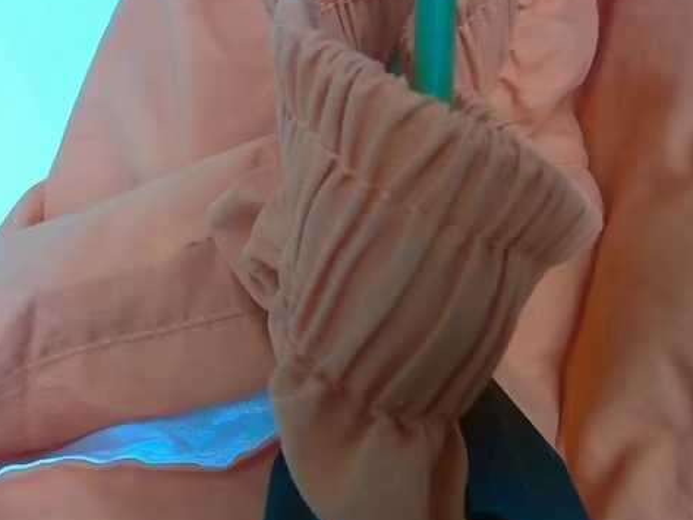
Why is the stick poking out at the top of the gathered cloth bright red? It's not red; it's teal green.
Please report the distance between the lens and the spot at pixel (388, 438). Use a full sentence. The spot at pixel (388, 438) lies at roughly 0.059 meters from the camera.
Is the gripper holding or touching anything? It appears to be touching a gathered piece of peach-coloured fabric.
What distance is the elastic at (388, 255) from the camera at? Use a full sentence. The elastic at (388, 255) has a depth from the camera of 0.058 meters.
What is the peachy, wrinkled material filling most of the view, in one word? Fabric
